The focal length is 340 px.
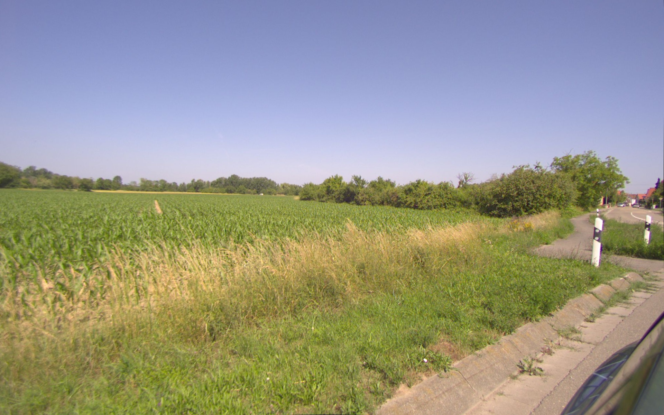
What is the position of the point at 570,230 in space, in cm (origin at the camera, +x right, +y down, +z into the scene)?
(1134, 122, 1601)

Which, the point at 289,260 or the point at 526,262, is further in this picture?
the point at 289,260

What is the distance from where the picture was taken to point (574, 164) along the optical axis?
5743cm

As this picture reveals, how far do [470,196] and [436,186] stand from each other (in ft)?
25.3

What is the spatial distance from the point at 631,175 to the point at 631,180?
1.74 metres

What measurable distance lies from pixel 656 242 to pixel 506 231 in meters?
4.06

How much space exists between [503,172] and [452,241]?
44.8 metres

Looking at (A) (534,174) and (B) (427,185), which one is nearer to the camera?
(A) (534,174)

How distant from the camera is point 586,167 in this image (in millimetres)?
56558

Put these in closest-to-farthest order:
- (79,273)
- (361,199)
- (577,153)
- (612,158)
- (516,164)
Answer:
1. (79,273)
2. (516,164)
3. (612,158)
4. (577,153)
5. (361,199)

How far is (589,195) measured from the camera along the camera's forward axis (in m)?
56.2

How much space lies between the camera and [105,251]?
8.07 m

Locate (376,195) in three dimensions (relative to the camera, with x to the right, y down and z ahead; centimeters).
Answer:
(1022, -149, 7134)

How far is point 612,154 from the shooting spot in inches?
2209

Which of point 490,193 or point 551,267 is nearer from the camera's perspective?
point 551,267

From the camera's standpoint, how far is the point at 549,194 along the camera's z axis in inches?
1591

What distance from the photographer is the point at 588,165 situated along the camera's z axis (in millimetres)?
56008

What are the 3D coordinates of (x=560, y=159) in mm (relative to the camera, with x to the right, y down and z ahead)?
(39838, -7258, 58718)

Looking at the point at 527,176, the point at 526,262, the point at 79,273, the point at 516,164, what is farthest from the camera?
the point at 516,164

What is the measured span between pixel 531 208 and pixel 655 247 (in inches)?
1373

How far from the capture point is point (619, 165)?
173 feet

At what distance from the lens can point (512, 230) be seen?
1343 cm

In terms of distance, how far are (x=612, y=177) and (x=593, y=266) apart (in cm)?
6331
